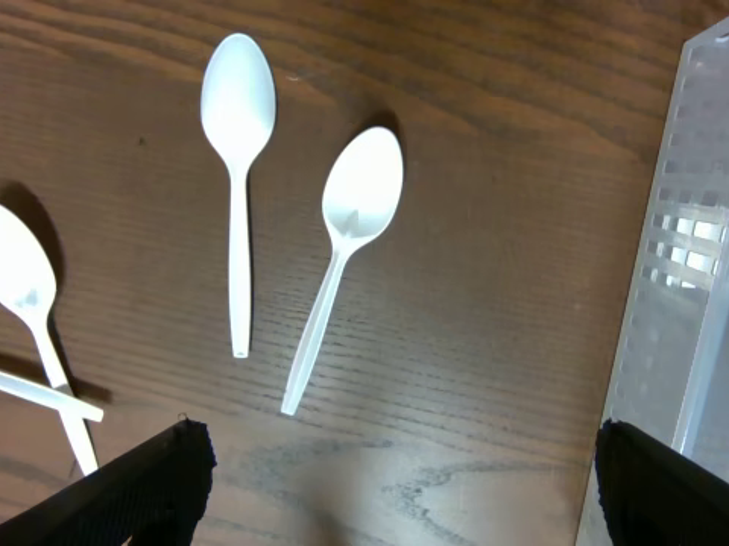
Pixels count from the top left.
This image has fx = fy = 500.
required lateral move for the white spoon located at (15, 270) = left
TCP approach offset of the white spoon located at (15, 270) = 159 mm
